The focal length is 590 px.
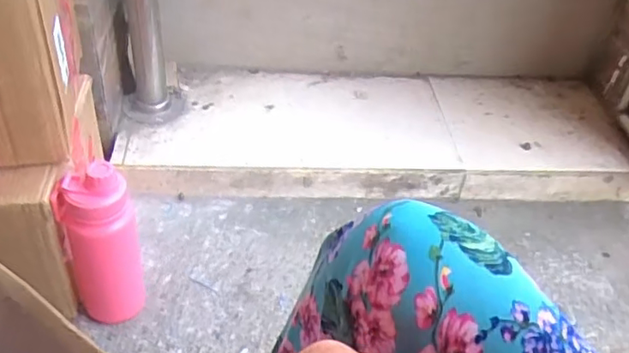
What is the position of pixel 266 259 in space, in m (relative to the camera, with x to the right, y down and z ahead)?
(-0.074, 0.126, 0.897)

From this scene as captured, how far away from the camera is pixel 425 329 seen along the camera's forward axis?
1.017ft

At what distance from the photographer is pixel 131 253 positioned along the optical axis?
0.746 meters

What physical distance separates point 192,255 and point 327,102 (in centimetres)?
44.4

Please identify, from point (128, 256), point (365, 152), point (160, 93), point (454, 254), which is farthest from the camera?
point (365, 152)

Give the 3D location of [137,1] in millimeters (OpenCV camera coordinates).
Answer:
(-303, -300, 1007)

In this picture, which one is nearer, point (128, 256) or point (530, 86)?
point (128, 256)

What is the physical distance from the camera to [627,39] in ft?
3.878

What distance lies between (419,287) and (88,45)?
0.771 meters

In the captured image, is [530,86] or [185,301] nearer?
[185,301]

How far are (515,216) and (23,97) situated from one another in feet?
2.520

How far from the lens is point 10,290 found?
486 mm

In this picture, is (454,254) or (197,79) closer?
(454,254)

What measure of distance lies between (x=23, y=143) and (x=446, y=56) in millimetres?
820

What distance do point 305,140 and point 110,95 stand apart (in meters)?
0.380

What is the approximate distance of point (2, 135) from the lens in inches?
25.52

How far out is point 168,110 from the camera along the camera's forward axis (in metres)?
1.099

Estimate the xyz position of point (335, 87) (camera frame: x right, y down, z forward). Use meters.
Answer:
(0.042, -0.178, 1.182)

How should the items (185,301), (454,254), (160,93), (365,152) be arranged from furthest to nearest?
(365,152)
(160,93)
(185,301)
(454,254)

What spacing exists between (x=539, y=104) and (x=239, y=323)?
0.728 meters

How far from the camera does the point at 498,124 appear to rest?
3.622 ft

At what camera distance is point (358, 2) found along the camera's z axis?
113.5 centimetres

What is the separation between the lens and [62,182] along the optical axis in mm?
686
